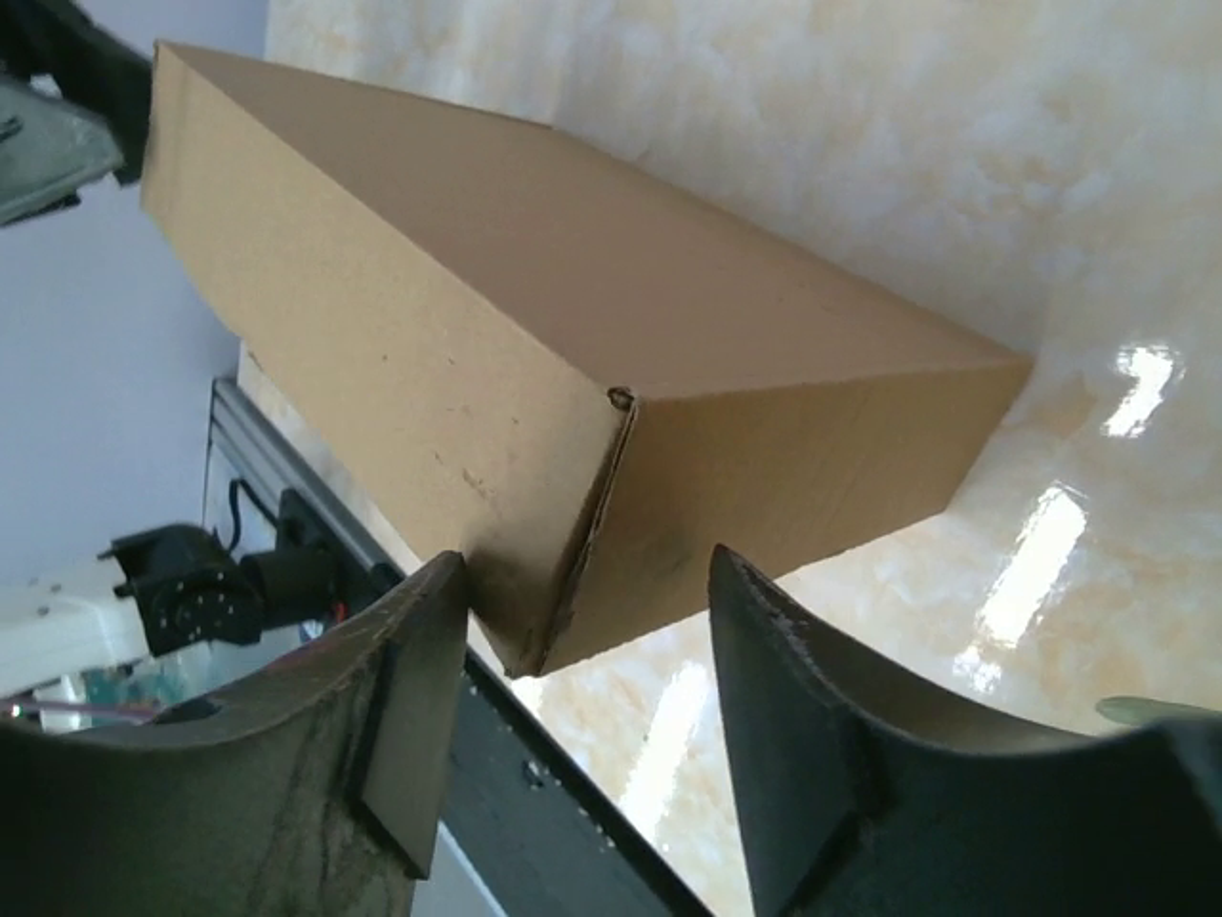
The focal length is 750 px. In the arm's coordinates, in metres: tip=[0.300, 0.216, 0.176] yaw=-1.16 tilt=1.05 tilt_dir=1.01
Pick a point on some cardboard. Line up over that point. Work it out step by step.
Cardboard: pixel (583, 381)
Spot straight below the gripper: (592, 566)
Offset right in the image ≈ 0.021 m
Offset up in the image ≈ 0.035 m
Image right, in the arm's axes = (cos(yaw), sin(yaw)) = (cos(-1.16), sin(-1.16)) = (0.399, -0.917)
Image up, in the arm's axes = (-sin(yaw), cos(yaw)) = (0.917, 0.399)
Move = offset right × image right + offset up × image up = 0.021 × (0.399, -0.917) + 0.035 × (0.917, 0.399) = (0.040, -0.005) m
Target = tip + move = (0.300, 0.216) + (0.040, -0.005) = (0.340, 0.211) m
Distance to move = √(0.040² + (-0.005)²) = 0.040 m
Lined up before moving (within 0.02 m)? 0.040 ≥ 0.02, so no
